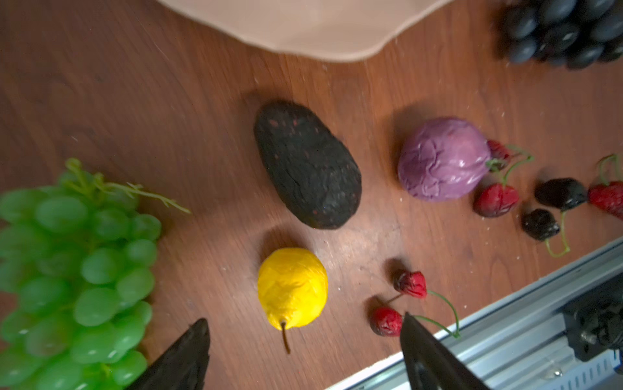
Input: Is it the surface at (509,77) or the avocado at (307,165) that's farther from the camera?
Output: the surface at (509,77)
